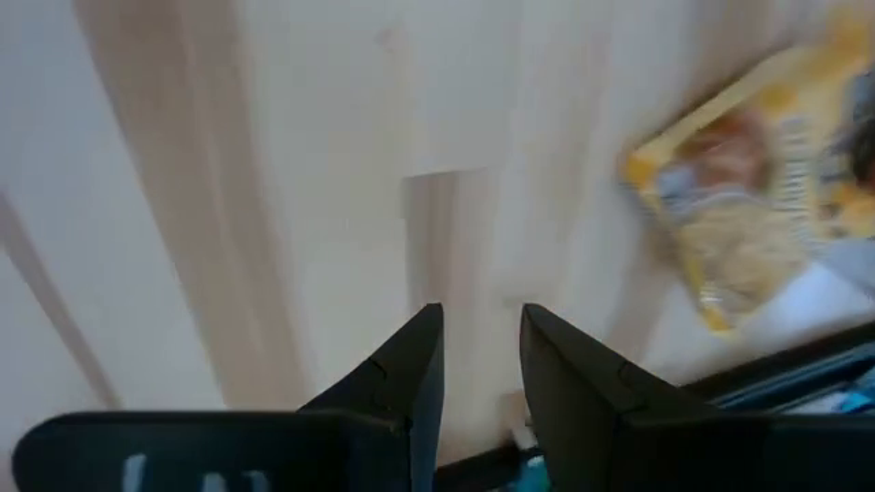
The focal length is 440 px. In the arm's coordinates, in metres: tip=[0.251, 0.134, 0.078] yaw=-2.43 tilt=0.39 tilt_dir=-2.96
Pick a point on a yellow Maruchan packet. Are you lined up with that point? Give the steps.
Yellow Maruchan packet: pixel (743, 182)
Spot straight below the gripper: (408, 192)
Gap right in the image ≈ 0.141 m
Gap up in the image ≈ -0.002 m
Image right, in the arm's axes = (cos(yaw), sin(yaw)) = (cos(-2.43), sin(-2.43)) = (-0.757, -0.653)
Image up, in the arm's axes = (-sin(yaw), cos(yaw)) = (0.653, -0.757)
Move = gap right × image right + gap up × image up = 0.141 × (-0.757, -0.653) + (-0.002) × (0.653, -0.757) = (-0.108, -0.091) m
Goal = tip + move = (0.251, 0.134) + (-0.108, -0.091) = (0.143, 0.043) m
Length of the move = √((-0.108)² + (-0.091)²) = 0.141 m
Lined up (within 0.02 m)? 0.141 ≥ 0.02, so no
